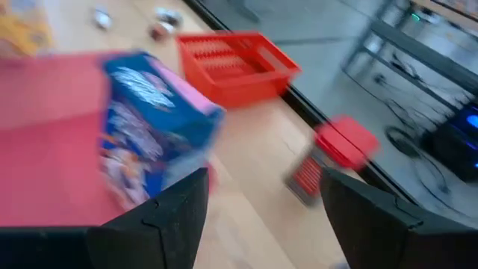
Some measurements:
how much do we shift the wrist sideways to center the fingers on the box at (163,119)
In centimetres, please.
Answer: Probably 5 cm to the left.
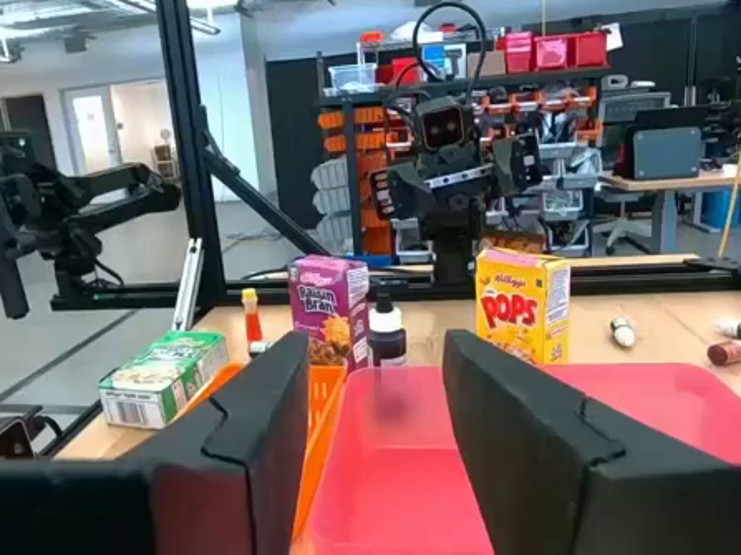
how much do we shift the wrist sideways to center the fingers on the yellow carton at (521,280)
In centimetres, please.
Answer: Probably 16 cm to the right.
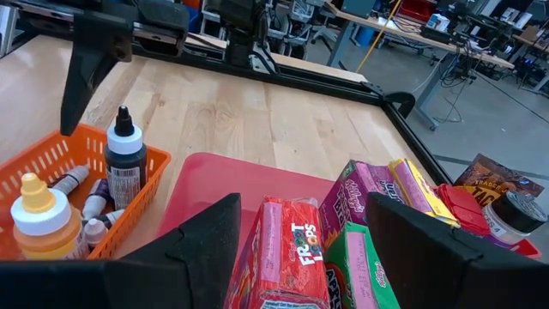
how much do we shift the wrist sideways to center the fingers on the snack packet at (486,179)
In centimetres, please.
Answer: Probably 25 cm to the right.
